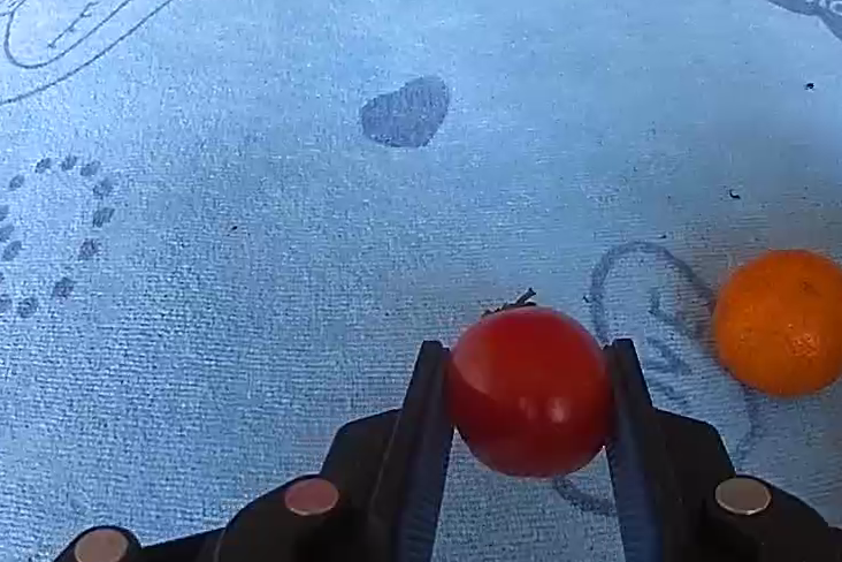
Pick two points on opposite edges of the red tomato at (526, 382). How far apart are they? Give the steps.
True span ≈ 2.7 cm
Endpoints: (519, 308), (536, 475)
Span in pixels = √((536 − 519)² + (475 − 308)²) = 168 px
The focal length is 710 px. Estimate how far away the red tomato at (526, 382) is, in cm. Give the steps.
Distance from the camera = focal length × true span ÷ span in pixels = 710 × 2.7 ÷ 168 = 11.4 cm
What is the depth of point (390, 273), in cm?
19.3
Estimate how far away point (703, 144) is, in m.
0.241
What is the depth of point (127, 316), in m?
0.171
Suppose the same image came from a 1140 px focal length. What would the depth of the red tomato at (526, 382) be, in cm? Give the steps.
Distance from the camera = focal length × true span ÷ span in pixels = 1140 × 2.7 ÷ 168 = 18.3 cm
